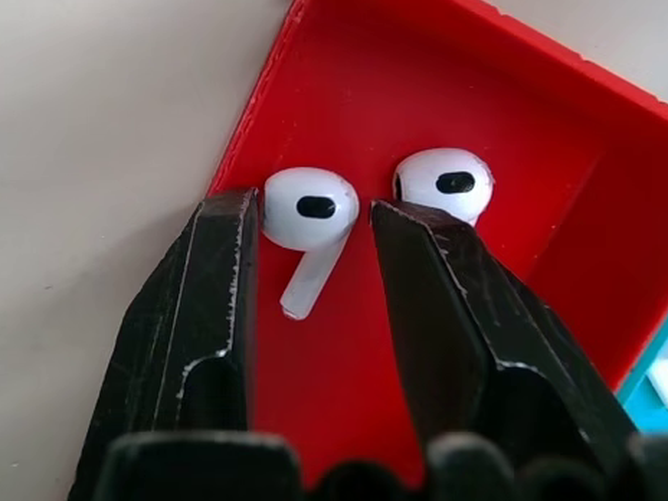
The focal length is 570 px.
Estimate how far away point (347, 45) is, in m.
0.101
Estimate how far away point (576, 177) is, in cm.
11.3
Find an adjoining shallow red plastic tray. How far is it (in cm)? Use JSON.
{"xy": [390, 64], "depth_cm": 10.3}
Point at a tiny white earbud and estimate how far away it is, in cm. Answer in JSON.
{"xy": [448, 179], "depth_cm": 10.1}
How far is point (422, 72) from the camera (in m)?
0.104
